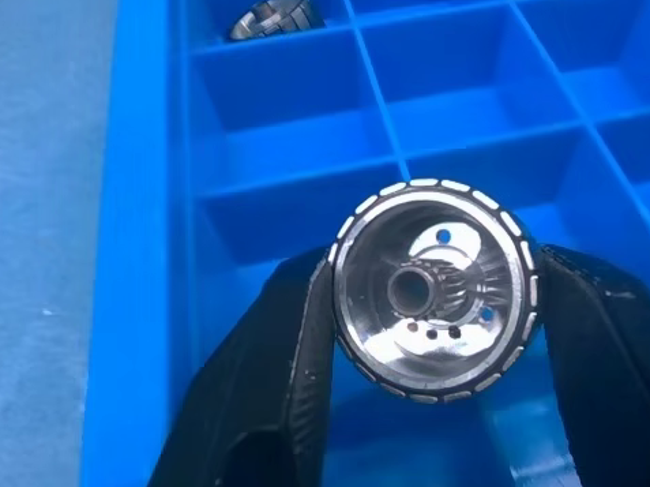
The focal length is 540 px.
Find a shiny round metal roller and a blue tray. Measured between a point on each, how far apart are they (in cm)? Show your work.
Shiny round metal roller: at (435, 269), depth ≈ 10.0 cm
Blue tray: at (517, 104), depth ≈ 17.4 cm
Offset in the image plane ≈ 5.8 cm
Depth offset = 17.4 - 10.0 = 7.4 cm
Total distance = √(offset in the image plane² + depth offset²) = √(5.8² + 7.4²) = 9.4 cm
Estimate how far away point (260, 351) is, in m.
0.07
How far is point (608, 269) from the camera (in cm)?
8.3
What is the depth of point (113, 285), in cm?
9.1
